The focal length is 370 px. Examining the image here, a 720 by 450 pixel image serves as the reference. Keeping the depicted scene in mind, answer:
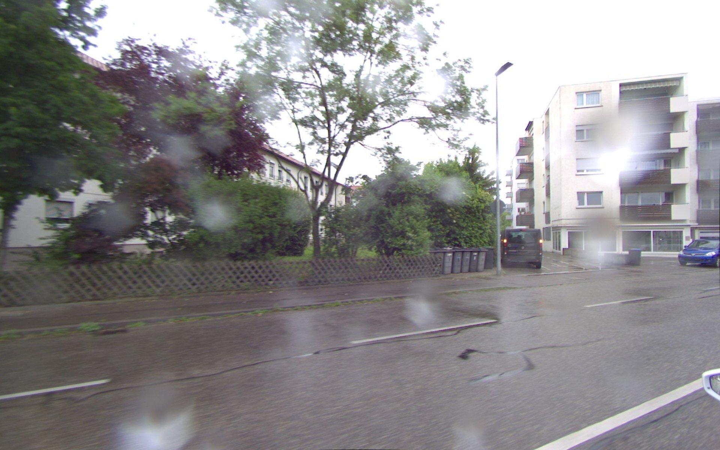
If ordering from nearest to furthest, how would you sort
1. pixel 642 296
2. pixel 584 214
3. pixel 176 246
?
pixel 642 296 → pixel 176 246 → pixel 584 214

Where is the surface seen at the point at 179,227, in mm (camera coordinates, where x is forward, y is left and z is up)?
(10874, 5393, -4)

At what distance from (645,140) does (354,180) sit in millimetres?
29631

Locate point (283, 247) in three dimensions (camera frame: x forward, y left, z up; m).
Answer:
(20.82, 4.47, -1.09)

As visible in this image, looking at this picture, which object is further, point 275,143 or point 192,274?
point 275,143

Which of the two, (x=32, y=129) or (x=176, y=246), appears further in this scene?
(x=176, y=246)

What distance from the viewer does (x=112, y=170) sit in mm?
8864

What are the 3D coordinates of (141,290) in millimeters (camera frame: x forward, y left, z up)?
(8858, 5312, -1442)

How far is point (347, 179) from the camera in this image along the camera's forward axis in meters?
15.6

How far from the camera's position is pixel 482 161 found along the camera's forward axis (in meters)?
32.7

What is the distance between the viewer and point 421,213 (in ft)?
49.2

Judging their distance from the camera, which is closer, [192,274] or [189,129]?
[192,274]

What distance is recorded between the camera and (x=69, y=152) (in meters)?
8.32

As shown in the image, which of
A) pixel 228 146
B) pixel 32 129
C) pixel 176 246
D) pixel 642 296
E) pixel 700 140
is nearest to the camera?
pixel 32 129

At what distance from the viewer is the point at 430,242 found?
1519cm

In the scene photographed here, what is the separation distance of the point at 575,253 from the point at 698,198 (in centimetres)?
2705

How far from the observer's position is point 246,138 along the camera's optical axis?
1466 centimetres

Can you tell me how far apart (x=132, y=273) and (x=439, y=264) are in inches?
370

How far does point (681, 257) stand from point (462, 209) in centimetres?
1457

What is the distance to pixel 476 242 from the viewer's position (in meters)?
17.9

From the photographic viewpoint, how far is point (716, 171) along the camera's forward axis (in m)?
37.0

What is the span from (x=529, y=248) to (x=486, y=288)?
8870 millimetres

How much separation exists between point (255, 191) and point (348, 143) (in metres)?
3.00
